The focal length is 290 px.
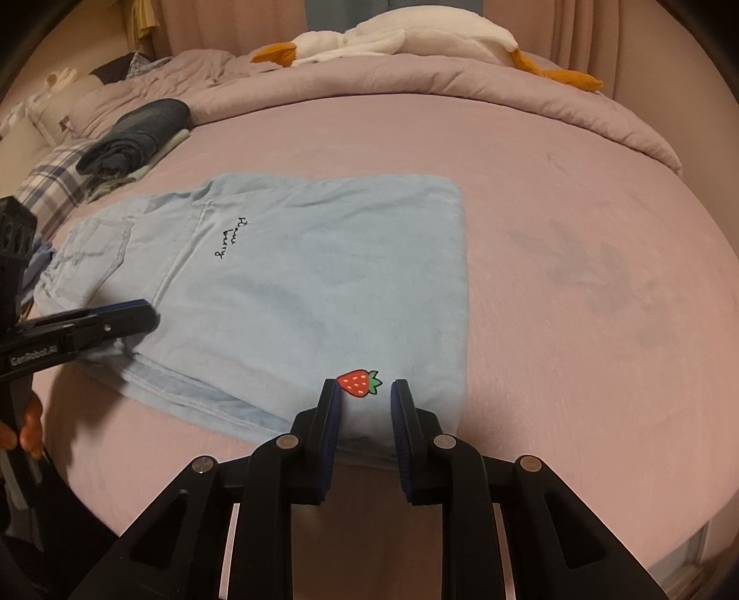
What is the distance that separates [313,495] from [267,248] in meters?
0.143

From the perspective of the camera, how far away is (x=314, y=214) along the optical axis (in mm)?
172

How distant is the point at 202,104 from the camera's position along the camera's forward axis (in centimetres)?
41.0

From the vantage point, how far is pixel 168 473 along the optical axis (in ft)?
0.328

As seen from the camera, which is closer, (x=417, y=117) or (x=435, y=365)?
(x=435, y=365)

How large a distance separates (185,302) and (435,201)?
0.173 metres

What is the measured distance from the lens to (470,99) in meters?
0.388

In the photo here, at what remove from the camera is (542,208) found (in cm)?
19.4

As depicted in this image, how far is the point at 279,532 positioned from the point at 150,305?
0.168 meters

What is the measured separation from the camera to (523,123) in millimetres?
323

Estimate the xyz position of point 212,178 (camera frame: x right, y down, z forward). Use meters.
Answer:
(-0.149, -0.130, 0.219)

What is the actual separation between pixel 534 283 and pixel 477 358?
67 mm

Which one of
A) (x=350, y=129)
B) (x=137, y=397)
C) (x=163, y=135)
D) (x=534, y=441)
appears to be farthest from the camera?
(x=163, y=135)

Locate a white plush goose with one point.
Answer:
[393,36]

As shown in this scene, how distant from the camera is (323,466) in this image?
72mm

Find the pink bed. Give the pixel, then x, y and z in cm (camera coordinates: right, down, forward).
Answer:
[577, 230], at (16.7, -6.9, 17.8)

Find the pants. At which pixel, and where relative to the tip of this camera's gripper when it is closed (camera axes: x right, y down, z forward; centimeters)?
(300,276), offset (-3.8, -5.8, 2.3)

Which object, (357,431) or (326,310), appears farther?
(326,310)

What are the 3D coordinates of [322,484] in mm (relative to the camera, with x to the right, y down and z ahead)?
(-12, 45, 66)

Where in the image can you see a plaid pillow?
(50, 180)

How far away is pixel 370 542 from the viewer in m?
0.086
